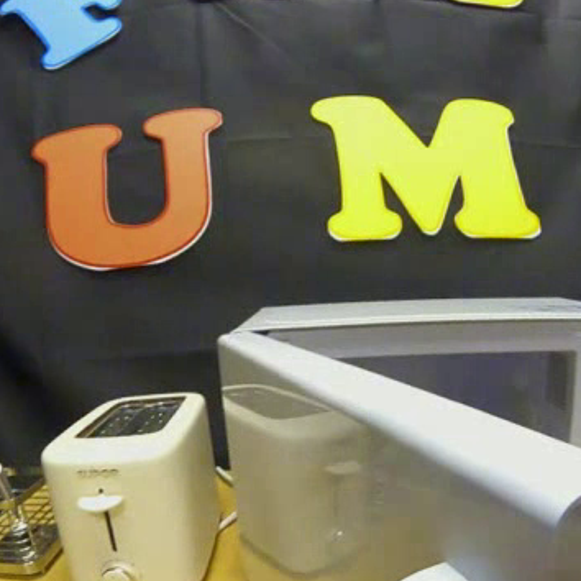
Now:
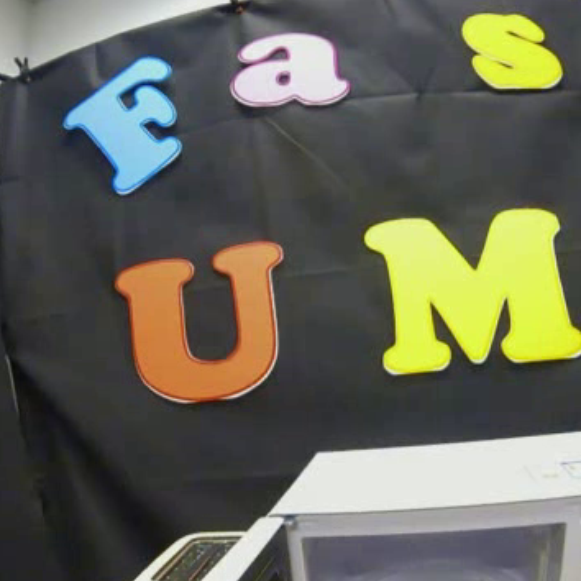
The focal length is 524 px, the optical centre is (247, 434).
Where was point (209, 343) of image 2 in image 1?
[133, 207]
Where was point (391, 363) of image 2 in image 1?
[336, 229]
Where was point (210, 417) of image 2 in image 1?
[128, 286]
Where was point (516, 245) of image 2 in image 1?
[469, 129]
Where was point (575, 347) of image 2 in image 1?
[530, 228]
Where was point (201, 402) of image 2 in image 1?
[119, 269]
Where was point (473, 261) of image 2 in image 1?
[425, 139]
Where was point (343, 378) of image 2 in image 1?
[280, 246]
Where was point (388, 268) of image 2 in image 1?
[335, 138]
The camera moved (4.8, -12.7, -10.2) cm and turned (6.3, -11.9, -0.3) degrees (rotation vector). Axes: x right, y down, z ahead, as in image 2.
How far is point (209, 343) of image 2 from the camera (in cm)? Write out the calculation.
Match in image 1: (133, 207)
Lens distortion: too large to triangulate
Depth by eye ≈ 85.8 cm
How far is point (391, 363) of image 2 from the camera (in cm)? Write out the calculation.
Match in image 1: (336, 229)
Lens distortion: too large to triangulate
Depth by eye ≈ 80.6 cm
